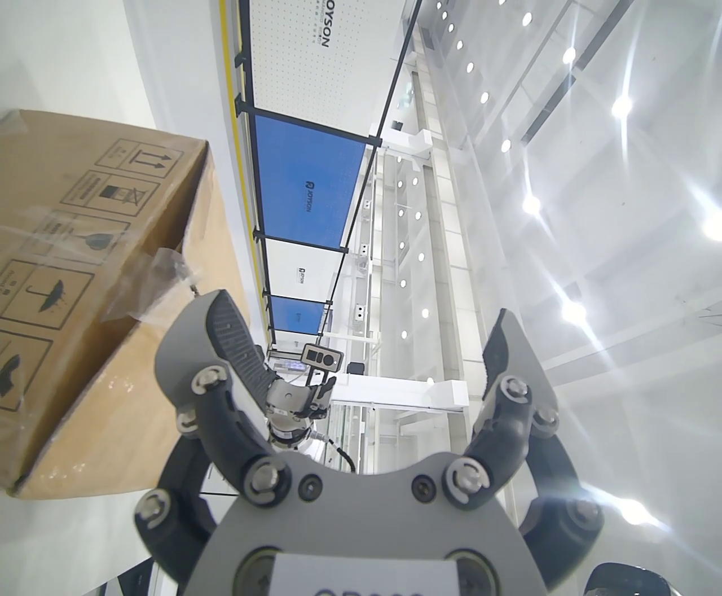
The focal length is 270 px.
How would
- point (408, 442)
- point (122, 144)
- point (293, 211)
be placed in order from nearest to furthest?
point (122, 144) < point (293, 211) < point (408, 442)

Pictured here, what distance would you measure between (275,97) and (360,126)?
0.687m

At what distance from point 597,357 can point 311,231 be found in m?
5.440

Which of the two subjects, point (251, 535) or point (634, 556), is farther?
point (634, 556)

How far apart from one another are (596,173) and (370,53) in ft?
16.611

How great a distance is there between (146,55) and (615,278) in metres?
6.259

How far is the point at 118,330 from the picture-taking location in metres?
0.140

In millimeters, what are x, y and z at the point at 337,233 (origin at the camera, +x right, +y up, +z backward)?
(-383, 786, -3263)

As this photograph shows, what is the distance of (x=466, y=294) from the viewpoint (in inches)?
294.36

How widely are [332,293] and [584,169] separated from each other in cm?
523.4

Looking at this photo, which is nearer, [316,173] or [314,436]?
[314,436]

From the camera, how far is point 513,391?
7.7 cm

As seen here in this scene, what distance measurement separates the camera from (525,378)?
0.084 m

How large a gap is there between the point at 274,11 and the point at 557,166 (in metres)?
5.991

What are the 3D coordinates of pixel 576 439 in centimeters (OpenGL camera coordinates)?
(401.9, -276.4, -500.6)

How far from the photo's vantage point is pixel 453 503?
0.183 ft

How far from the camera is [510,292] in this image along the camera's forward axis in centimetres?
668.6

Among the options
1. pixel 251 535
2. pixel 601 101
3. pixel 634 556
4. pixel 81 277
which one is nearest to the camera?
pixel 251 535

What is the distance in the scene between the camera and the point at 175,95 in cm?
128.0

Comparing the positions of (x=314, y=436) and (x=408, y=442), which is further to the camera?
(x=408, y=442)

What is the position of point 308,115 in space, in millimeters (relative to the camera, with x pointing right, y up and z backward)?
(-494, 1473, -2130)

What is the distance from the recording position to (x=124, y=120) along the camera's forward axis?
303 millimetres

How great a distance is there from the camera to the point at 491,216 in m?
7.118
